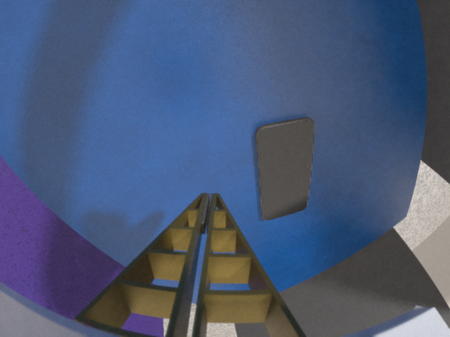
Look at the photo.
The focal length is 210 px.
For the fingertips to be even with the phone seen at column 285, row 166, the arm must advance 10.7 centimetres.
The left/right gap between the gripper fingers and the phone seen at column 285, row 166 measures 7.7 centimetres to the right.
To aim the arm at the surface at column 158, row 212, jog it 7.6 centimetres to the left and 7.5 centimetres down.
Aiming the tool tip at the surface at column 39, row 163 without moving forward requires 21.6 centimetres to the left and 0.5 centimetres up.
